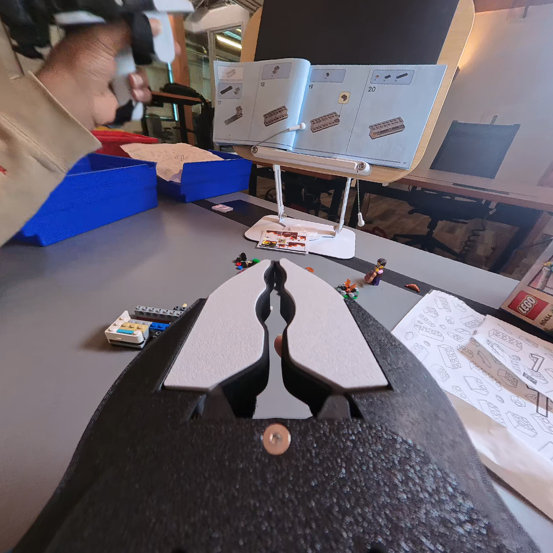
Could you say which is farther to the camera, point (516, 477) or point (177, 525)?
point (516, 477)

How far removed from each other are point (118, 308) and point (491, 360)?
42.9cm

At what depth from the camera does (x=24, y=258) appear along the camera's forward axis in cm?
34.8

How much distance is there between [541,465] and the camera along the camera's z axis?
0.513 feet

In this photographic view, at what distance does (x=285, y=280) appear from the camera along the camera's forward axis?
109mm

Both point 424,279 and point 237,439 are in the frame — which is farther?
point 424,279

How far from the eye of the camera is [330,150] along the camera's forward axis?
1.221 feet

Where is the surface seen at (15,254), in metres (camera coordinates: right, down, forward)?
(-0.399, -0.034, 0.355)

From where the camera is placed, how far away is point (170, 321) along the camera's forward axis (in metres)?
0.261

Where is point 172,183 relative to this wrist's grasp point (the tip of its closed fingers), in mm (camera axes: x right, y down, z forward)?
(-268, -233, 456)

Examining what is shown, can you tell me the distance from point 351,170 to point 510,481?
0.369 meters

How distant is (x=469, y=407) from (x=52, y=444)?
1.017ft

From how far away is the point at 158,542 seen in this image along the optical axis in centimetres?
3.7

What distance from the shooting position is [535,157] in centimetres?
365.3

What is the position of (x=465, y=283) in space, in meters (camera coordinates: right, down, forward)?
(0.324, 0.012, 0.399)

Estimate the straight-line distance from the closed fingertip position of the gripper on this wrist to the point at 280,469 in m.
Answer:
0.109

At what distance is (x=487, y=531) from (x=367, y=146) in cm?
40.6

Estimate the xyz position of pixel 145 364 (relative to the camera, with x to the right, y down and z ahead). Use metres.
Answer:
(-0.039, 0.026, 0.069)

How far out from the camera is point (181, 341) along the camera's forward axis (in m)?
0.077

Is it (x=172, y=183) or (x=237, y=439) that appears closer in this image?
(x=237, y=439)

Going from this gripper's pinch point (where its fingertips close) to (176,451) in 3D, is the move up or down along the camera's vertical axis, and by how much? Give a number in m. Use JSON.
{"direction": "down", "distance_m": 0.044}

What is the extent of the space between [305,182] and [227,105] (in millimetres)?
1496

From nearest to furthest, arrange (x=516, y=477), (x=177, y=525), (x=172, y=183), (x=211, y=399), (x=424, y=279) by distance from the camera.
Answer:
(x=177, y=525)
(x=211, y=399)
(x=516, y=477)
(x=424, y=279)
(x=172, y=183)

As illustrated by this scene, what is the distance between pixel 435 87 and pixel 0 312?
0.595 metres

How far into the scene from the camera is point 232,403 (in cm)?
7.0

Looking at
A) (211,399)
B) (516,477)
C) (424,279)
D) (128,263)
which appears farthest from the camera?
(424,279)

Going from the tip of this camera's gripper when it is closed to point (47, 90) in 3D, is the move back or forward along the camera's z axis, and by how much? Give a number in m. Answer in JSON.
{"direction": "forward", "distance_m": 0.084}
